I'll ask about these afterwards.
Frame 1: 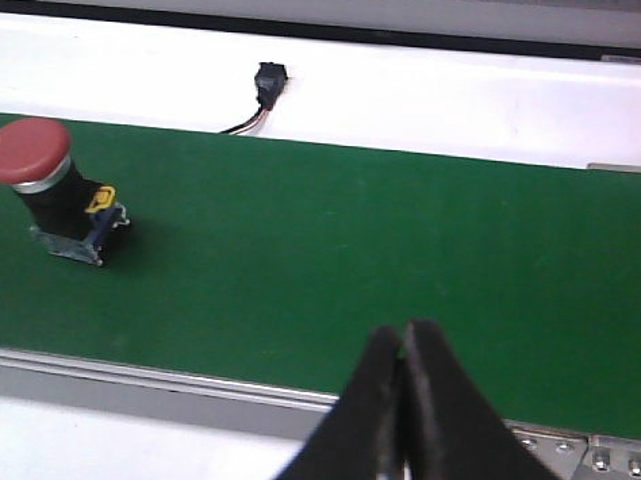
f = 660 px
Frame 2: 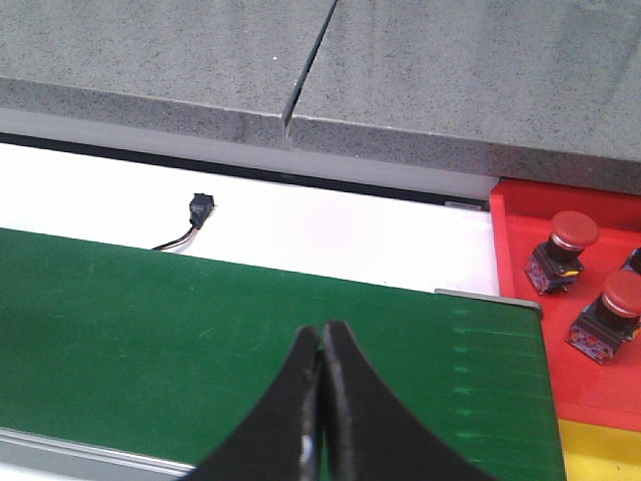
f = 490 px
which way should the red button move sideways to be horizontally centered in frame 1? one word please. right
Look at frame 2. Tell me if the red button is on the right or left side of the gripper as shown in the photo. right
